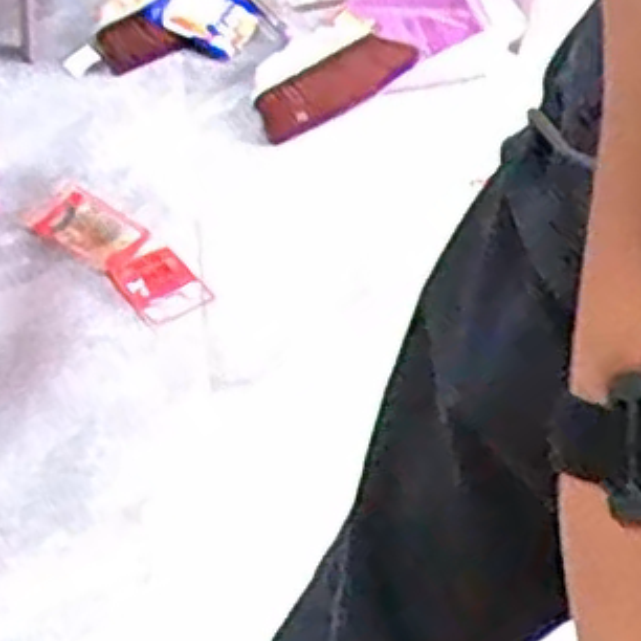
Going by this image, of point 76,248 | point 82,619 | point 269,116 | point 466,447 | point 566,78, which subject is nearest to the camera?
point 566,78

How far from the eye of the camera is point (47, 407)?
1.357 meters

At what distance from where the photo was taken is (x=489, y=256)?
20.54 inches

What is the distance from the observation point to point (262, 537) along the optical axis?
1.344 metres

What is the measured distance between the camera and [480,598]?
633 mm

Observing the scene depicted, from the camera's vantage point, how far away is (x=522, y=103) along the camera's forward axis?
182.6cm

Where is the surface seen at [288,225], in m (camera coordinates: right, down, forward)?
(-0.045, -0.129, 1.579)

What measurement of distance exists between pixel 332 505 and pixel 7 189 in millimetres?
629

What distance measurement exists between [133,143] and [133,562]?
624mm

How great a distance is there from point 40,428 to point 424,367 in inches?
33.68

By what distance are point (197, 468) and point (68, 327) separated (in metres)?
0.256

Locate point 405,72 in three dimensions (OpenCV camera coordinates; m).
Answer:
(0.128, -0.378, 1.794)

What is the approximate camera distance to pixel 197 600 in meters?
1.283

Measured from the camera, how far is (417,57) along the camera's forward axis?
1.820 meters

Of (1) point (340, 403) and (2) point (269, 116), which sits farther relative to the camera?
(2) point (269, 116)

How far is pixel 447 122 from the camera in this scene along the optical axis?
5.778 ft

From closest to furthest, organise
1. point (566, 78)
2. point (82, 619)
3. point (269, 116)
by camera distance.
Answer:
point (566, 78), point (82, 619), point (269, 116)

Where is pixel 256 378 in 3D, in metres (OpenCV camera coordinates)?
(-0.079, 0.071, 1.432)

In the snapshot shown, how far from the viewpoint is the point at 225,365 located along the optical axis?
143.5 cm

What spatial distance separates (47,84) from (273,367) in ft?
1.899

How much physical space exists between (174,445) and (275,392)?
145 millimetres

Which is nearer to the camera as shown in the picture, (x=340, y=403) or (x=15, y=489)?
(x=15, y=489)
